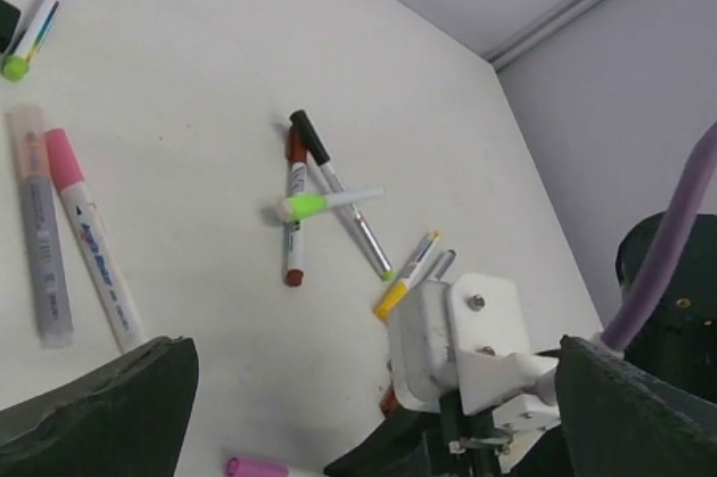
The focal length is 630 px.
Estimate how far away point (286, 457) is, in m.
0.335
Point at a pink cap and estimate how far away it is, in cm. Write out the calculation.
Location: (64, 166)
Endpoints: (49, 132), (71, 185)
Size in pixels = √((71 - 49)² + (185 - 132)²) = 57 px
True size ≈ 2.9 cm
Distance from the camera = focal length × true size / size in pixels = 630 × 2.9 / 57 = 32.1 cm
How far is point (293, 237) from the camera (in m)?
0.405
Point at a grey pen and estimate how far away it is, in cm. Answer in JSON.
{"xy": [26, 118], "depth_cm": 29.3}
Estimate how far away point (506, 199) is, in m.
0.750
